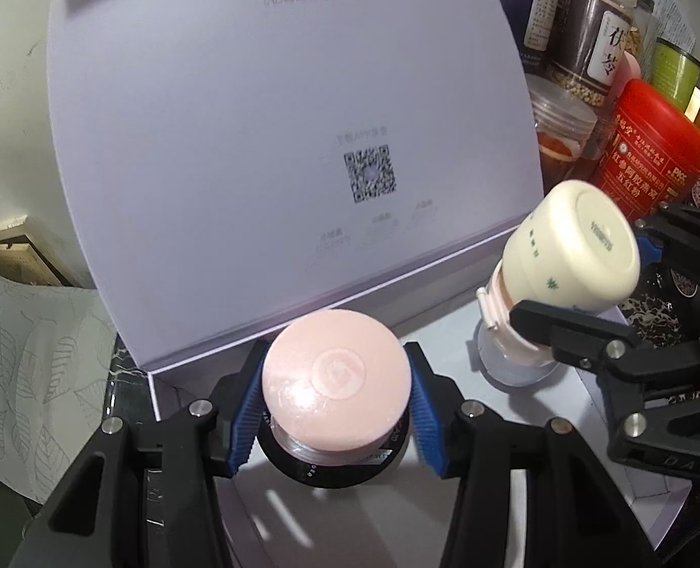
How much is the distance from the QR code @ <370, 174> to the pink-lidded jar @ <336, 386>?
A: 0.075 m B: 0.166 m C: 0.112 m D: 0.247 m
A
What's the straight distance from the cream bottle @ <574, 254> over to the open white box @ <450, 340>?
A: 0.101 m B: 0.067 m
A
Judge whether the point at <263, 313> lies more than 0.2 m away from the camera.
A: No B: Yes
A
